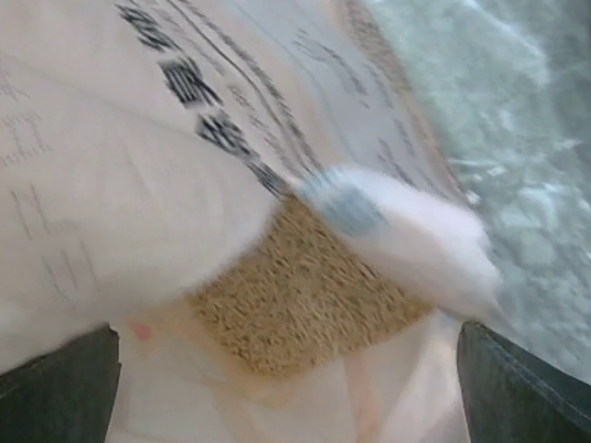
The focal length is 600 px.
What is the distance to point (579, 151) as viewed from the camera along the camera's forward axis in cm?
30.5

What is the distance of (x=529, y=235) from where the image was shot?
30.8 centimetres

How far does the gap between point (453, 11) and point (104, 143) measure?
265mm

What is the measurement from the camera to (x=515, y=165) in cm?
30.9

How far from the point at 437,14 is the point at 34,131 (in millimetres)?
270

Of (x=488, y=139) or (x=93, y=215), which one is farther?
(x=488, y=139)

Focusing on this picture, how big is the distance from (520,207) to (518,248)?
21 millimetres

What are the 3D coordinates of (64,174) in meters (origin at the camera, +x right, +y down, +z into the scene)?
(-0.033, -0.007, 0.087)

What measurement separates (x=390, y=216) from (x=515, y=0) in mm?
241

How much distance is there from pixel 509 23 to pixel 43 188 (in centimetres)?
28.3

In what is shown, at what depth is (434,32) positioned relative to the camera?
0.313 metres

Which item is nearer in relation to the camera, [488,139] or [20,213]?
[20,213]

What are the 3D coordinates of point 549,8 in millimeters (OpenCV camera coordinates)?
(129, -108, 306)

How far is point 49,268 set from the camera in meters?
0.089

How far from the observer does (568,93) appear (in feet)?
1.002

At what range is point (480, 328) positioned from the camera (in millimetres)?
134

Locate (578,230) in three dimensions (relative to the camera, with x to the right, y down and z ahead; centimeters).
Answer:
(14.6, 0.5, 30.5)

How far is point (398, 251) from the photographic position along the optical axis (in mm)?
119

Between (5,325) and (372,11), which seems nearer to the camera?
(5,325)

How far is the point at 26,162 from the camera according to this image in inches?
3.32

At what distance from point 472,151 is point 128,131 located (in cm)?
24.8
